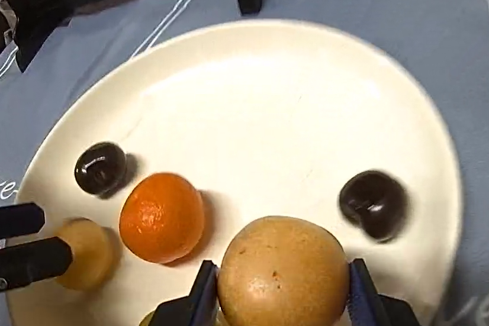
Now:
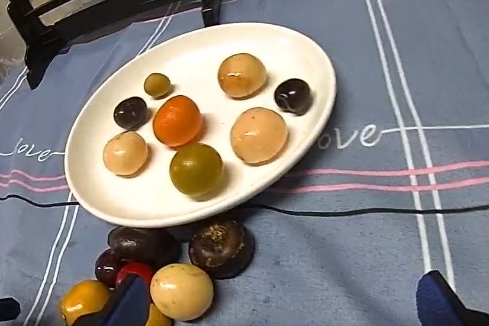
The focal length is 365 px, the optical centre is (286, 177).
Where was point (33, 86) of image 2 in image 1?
[22, 68]
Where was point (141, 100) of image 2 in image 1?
[116, 151]
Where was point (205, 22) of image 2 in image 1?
[240, 6]
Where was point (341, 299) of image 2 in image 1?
out of view
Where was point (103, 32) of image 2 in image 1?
[111, 3]
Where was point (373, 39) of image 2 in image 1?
out of view
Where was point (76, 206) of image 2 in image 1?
hidden
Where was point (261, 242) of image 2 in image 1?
out of view
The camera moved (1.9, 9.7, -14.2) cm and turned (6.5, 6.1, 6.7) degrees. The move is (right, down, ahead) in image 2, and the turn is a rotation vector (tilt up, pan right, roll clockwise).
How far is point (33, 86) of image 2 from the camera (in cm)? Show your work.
In image 1: (22, 68)
Lens distortion: too large to triangulate
Estimated depth ≈ 49.2 cm
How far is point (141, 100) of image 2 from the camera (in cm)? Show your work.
In image 1: (116, 151)
Lens distortion: too large to triangulate
Estimated depth ≈ 33.1 cm
